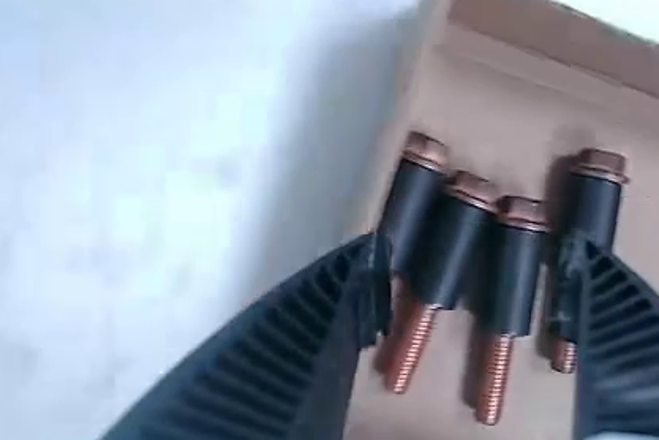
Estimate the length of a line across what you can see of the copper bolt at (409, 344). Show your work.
Physical span: about 3.2 cm
Opposite edges: (395, 393), (421, 303)
Span in the image = sqrt((421 - 395)^2 + (393 - 303)^2) = 94 px
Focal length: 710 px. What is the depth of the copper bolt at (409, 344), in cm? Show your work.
Depth = focal length * physical span / span in the image = 710 * 3.2 / 94 = 24.2 cm
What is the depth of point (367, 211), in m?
0.203
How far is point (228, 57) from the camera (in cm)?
24.0
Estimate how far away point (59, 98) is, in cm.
23.0
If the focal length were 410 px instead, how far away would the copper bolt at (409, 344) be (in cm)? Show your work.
Depth = focal length * physical span / span in the image = 410 * 3.2 / 94 = 14.0 cm
